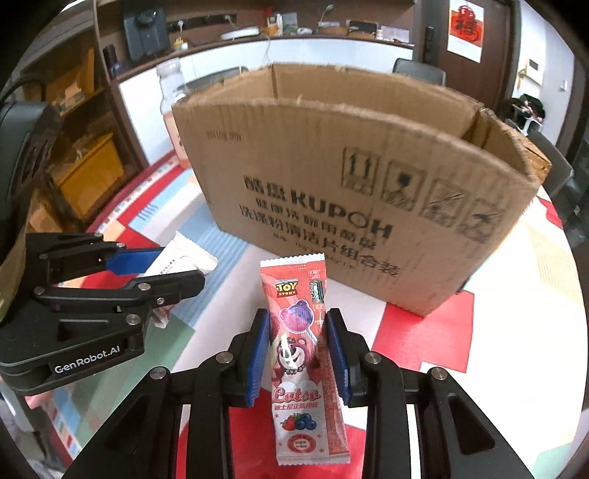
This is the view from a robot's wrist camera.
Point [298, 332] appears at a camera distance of 4.2 in.
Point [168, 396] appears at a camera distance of 2.2 in.
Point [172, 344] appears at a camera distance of 6.7 in.
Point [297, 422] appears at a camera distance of 3.3 in.
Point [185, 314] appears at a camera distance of 7.5 in.
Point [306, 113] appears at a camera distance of 3.5 in.
